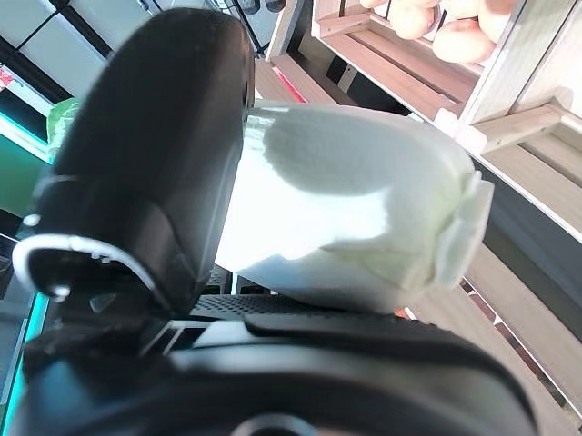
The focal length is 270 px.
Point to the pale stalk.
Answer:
[346,219]

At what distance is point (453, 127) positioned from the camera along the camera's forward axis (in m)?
0.348
